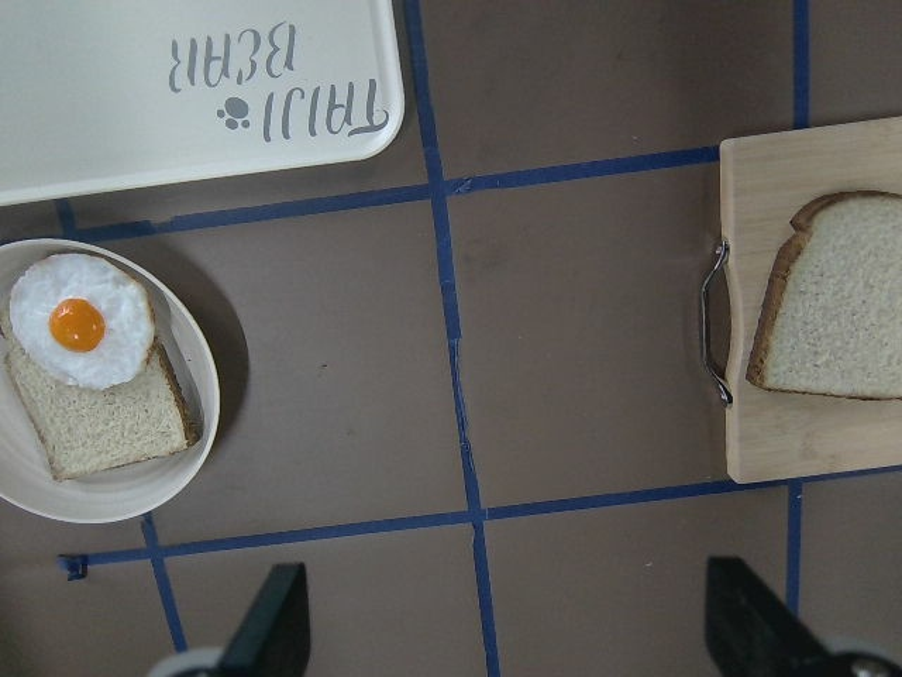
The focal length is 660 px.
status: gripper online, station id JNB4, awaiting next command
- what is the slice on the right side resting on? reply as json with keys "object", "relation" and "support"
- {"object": "bread slice", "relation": "on", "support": "wooden board"}
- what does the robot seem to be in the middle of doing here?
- making an egg sandwich
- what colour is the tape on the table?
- blue
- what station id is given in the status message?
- JNB4
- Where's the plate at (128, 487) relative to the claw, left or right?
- left
